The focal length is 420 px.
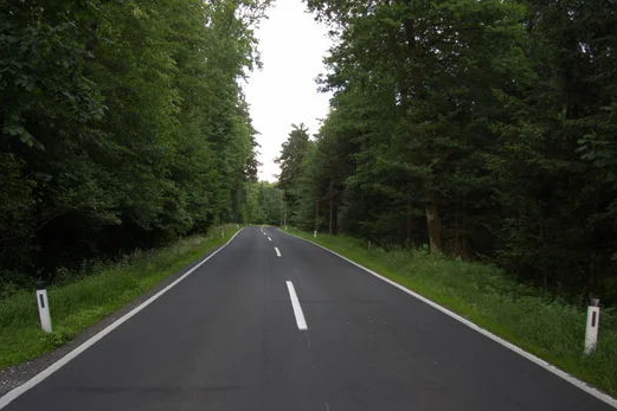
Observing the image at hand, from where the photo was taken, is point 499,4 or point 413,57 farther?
point 413,57

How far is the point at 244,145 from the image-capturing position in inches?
1564

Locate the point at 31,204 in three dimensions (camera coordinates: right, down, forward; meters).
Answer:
(-6.18, -0.02, 9.09)

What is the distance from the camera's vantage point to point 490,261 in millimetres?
14875

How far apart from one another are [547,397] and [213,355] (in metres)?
3.61

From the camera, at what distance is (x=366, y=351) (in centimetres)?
534

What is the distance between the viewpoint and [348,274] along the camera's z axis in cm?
1253

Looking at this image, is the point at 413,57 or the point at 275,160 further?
the point at 275,160

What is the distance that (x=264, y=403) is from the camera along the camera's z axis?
149 inches

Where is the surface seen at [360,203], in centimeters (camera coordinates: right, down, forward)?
(369, -16, 2965)

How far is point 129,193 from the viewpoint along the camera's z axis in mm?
12515

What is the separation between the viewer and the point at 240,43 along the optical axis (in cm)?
2080

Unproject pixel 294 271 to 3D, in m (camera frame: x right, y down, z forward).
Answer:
(-0.45, 2.08, 12.95)

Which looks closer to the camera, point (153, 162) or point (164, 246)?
point (153, 162)

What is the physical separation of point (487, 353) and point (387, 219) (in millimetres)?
18617

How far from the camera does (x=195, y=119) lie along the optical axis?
834 inches

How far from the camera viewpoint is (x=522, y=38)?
1270 cm

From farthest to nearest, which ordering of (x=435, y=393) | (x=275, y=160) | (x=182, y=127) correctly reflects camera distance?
(x=275, y=160), (x=182, y=127), (x=435, y=393)

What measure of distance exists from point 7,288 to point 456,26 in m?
14.4

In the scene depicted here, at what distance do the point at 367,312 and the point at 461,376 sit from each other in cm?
304

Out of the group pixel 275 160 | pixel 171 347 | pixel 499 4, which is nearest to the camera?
pixel 171 347

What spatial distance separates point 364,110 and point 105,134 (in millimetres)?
11504

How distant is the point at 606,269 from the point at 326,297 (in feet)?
19.9
